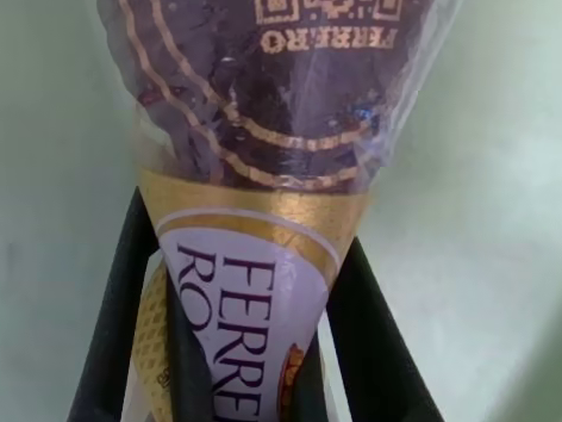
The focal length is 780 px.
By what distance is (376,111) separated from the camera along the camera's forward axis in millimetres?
80

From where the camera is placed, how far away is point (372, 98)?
0.259 feet

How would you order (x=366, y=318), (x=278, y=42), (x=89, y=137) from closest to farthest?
(x=278, y=42)
(x=366, y=318)
(x=89, y=137)

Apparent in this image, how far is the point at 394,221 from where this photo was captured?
0.476 ft

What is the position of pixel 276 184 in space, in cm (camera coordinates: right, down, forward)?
(-0.1, -0.3, 7.8)

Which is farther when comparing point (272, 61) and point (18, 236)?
point (18, 236)

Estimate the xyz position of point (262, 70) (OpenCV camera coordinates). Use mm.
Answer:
(-2, -13, 75)

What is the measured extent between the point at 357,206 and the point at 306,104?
1.4 cm

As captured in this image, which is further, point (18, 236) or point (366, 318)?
point (18, 236)

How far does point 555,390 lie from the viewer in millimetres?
158

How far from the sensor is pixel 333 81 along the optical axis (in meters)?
0.076

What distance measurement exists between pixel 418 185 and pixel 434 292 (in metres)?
0.022

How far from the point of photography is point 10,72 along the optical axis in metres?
0.129

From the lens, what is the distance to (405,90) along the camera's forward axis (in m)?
0.083

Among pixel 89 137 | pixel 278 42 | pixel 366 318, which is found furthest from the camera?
pixel 89 137

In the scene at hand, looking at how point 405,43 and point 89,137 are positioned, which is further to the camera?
point 89,137

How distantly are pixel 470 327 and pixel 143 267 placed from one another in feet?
0.261

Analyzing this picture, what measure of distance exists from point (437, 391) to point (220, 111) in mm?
101

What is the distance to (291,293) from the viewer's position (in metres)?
0.082

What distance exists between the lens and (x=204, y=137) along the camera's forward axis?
0.254 feet

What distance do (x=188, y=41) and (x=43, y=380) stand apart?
100 millimetres

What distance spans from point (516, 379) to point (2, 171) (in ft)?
0.350

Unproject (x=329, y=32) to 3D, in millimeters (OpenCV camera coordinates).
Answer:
(4, -17, 75)
